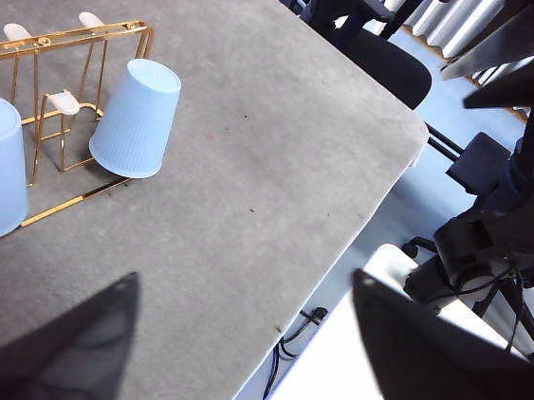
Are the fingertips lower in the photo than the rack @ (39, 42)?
Yep
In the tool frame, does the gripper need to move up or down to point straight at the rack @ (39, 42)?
Up
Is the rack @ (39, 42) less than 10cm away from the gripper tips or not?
Nope
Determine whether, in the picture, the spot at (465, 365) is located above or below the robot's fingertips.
Below
